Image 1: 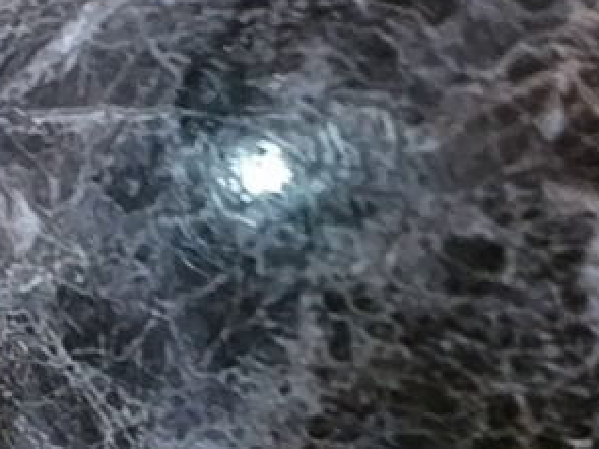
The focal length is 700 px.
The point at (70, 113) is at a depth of 4.3 inches.
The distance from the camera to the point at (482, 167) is 3.3 inches.
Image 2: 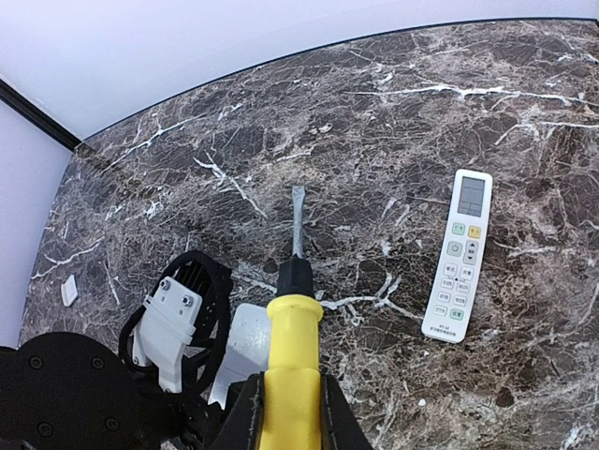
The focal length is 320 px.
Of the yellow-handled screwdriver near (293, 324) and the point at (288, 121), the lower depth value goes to the yellow-handled screwdriver near (293, 324).
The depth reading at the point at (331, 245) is 11.9 inches.
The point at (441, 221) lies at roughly 10.6 inches from the camera.
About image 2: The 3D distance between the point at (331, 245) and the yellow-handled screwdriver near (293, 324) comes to 8.3 inches.
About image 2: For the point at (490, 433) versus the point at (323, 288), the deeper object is the point at (323, 288).
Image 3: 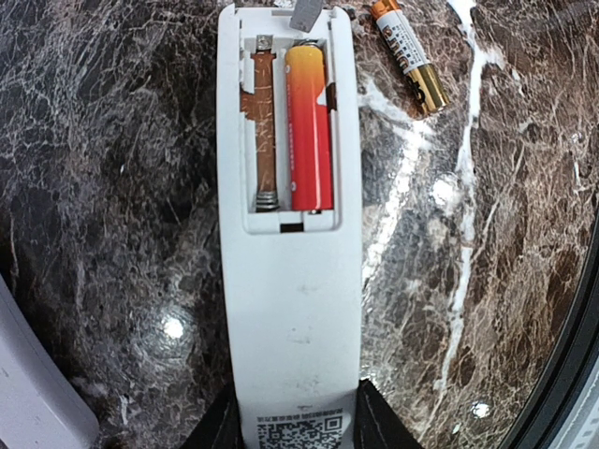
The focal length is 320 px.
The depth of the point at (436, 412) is 4.3 inches.
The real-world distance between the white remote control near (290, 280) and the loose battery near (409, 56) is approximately 3.1 inches.
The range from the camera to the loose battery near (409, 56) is 3.5 inches.
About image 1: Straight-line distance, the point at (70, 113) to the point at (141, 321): 1.4 inches.
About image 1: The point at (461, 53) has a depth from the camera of 3.3 inches.
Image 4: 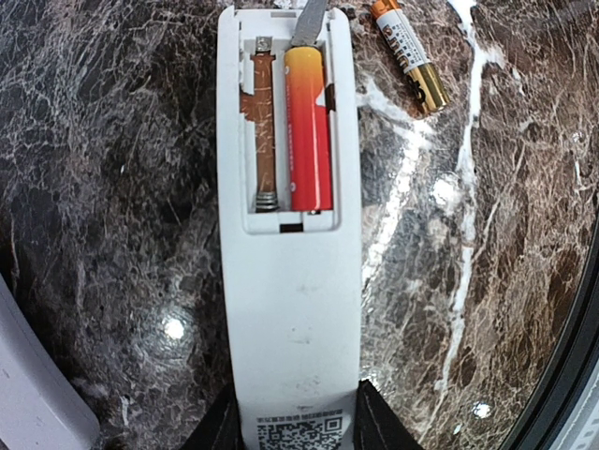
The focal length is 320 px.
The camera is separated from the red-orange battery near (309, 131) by 3.0 inches.
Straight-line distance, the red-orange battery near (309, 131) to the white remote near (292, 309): 1.7 inches.
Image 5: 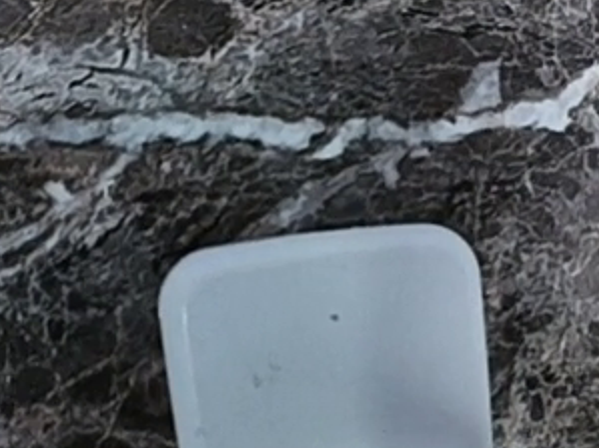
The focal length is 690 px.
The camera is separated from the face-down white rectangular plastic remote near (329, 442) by 4.2 inches.
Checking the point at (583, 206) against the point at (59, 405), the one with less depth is the point at (59, 405).
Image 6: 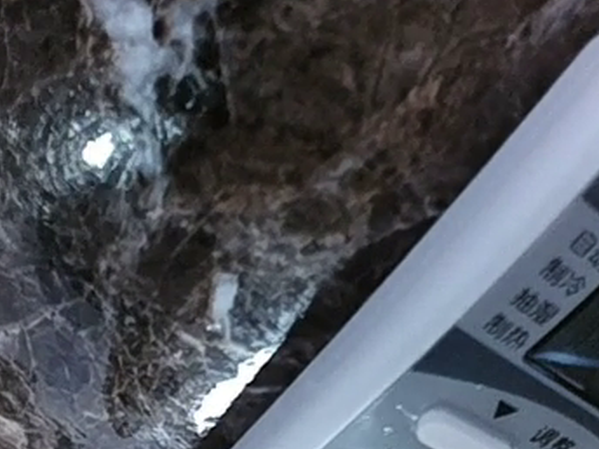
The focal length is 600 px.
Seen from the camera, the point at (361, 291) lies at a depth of 3.1 inches.
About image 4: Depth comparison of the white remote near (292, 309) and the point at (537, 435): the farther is the point at (537, 435).
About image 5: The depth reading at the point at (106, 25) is 4.7 inches.
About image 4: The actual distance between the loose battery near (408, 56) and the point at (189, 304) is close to 4.2 inches.
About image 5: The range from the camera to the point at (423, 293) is 4.3 inches.
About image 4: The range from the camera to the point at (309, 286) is 3.1 inches.
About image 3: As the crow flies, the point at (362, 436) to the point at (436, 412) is 2.1 inches.
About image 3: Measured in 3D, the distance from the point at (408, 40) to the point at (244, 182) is 2.8 inches.
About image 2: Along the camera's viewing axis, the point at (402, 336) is 9.6 inches out.
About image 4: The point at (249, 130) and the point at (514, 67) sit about 4.6 inches from each other.
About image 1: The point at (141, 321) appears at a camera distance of 4.3 inches.
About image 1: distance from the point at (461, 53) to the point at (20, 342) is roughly 3.7 inches
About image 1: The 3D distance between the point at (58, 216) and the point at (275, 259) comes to 1.7 inches.
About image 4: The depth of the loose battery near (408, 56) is 3.5 inches.
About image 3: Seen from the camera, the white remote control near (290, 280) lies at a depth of 3.0 inches.
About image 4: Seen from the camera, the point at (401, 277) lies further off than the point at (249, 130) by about 1.0 inches.
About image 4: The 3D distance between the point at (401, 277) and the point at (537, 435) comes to 5.8 inches.
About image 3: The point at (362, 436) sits 3.1 inches from the camera.
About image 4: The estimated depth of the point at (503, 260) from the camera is 4.2 inches.
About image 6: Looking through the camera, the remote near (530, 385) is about 2.5 inches away.
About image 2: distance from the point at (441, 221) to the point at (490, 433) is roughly 7.4 inches
